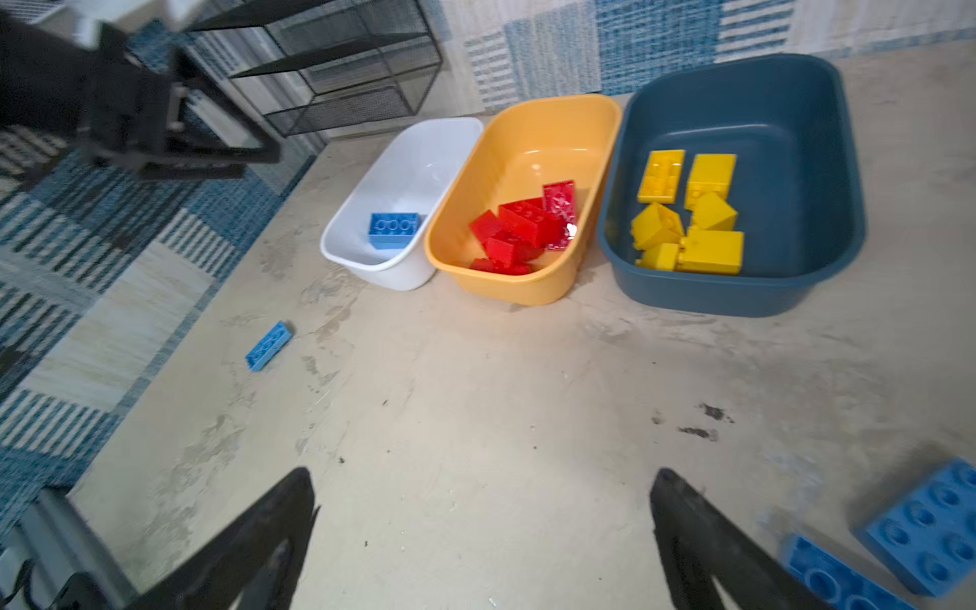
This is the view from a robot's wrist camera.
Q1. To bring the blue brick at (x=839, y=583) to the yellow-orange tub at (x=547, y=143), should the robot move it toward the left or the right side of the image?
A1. left

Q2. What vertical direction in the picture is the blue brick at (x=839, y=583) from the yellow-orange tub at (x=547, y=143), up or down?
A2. down

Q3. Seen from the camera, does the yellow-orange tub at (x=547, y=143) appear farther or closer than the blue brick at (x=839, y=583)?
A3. farther

